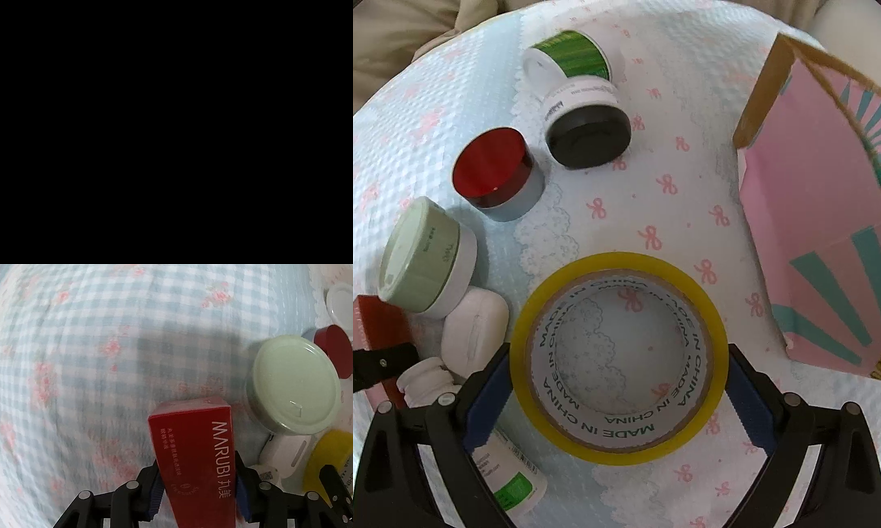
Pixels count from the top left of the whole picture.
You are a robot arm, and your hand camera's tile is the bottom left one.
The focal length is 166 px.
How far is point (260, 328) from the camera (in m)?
0.127
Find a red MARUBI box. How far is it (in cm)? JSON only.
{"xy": [196, 460], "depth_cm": 8.7}
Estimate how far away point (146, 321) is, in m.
0.116
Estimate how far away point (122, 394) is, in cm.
12.0
